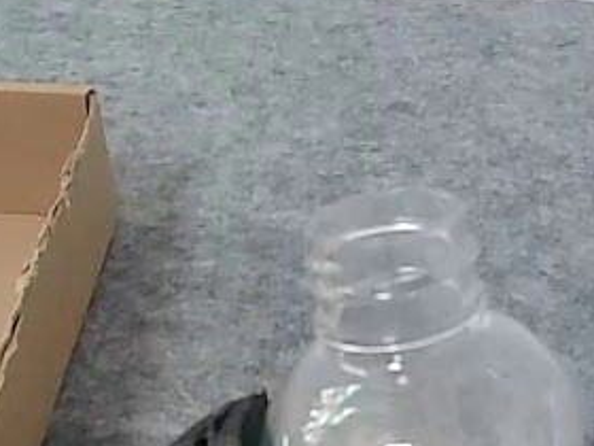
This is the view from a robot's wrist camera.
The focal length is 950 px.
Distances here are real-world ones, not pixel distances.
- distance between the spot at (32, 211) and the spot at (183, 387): 10 cm
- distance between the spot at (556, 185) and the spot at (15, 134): 19 cm
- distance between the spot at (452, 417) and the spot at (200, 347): 19 cm
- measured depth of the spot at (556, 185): 36 cm
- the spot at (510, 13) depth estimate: 45 cm
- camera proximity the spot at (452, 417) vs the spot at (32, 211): the spot at (452, 417)
